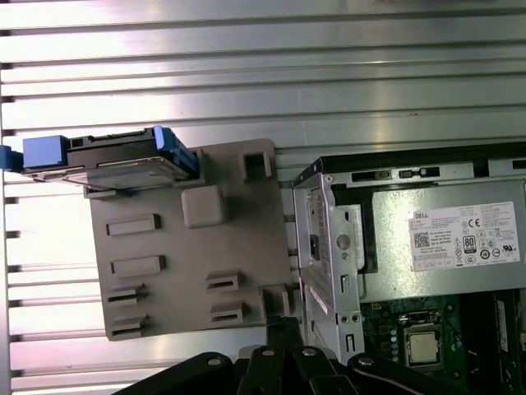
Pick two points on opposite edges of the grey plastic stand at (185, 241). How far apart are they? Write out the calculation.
Real span ≈ 21.6 cm
Edges: (96, 252), (284, 229)
Span in pixels = sqrt((284 - 96)^2 + (252 - 229)^2) = 189 px
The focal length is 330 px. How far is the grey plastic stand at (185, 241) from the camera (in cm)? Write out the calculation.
Distance from the camera = focal length * real span / span in pixels = 330 * 21.6 / 189 = 37.7 cm
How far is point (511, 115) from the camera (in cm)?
39.1
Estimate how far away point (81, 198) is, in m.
0.377
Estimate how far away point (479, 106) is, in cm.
39.1
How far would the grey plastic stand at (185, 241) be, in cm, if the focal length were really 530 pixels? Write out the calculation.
Distance from the camera = focal length * real span / span in pixels = 530 * 21.6 / 189 = 60.6 cm
